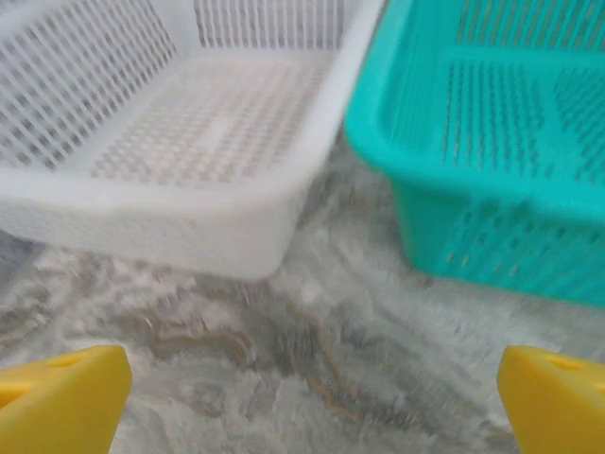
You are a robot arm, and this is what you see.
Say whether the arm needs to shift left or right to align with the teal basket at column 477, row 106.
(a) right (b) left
(a) right

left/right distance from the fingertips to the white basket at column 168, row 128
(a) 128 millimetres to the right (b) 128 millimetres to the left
(b) 128 millimetres to the left

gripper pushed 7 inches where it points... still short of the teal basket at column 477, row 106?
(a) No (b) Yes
(b) Yes

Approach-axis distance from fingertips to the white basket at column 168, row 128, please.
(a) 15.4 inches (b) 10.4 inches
(b) 10.4 inches

